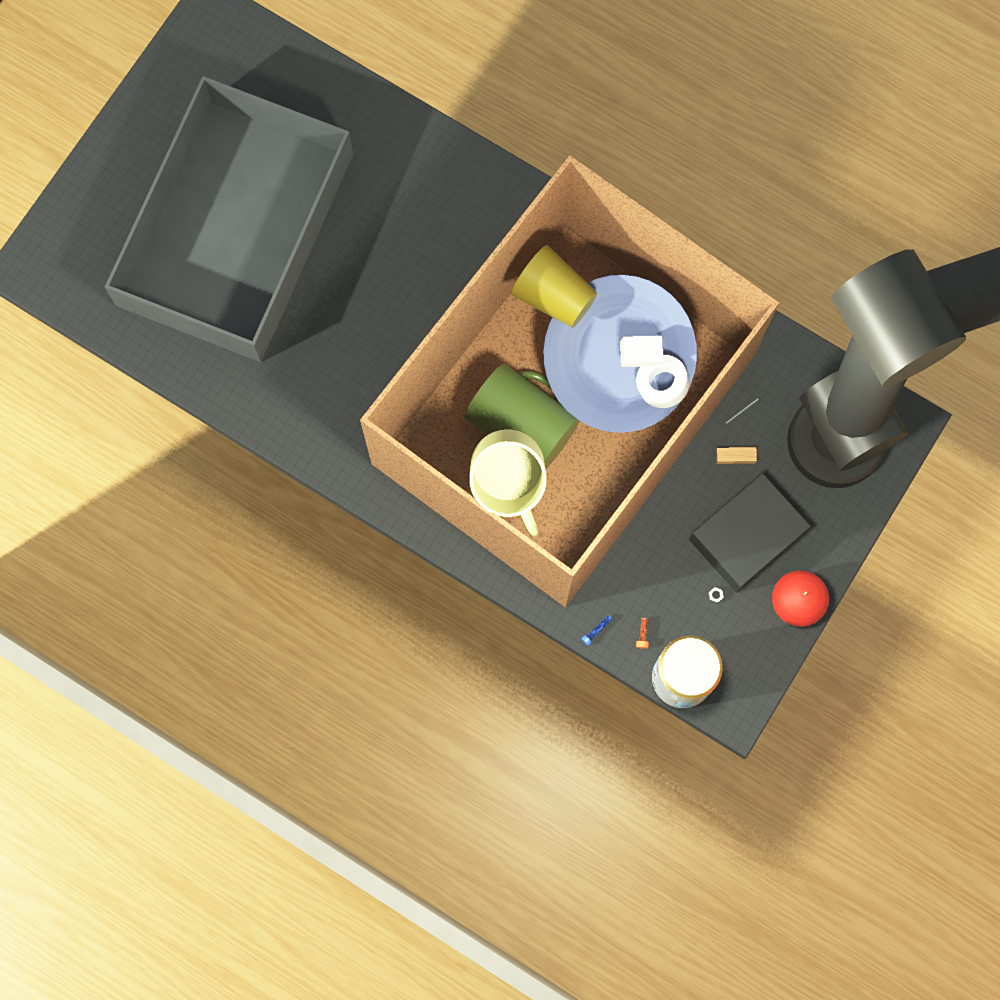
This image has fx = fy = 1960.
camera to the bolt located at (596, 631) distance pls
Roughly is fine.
About 8 feet.
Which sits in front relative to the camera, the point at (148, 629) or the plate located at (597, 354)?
The plate located at (597, 354).
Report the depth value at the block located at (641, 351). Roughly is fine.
About 8 feet.
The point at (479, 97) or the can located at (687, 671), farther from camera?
The point at (479, 97).
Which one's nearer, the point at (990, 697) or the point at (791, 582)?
The point at (791, 582).
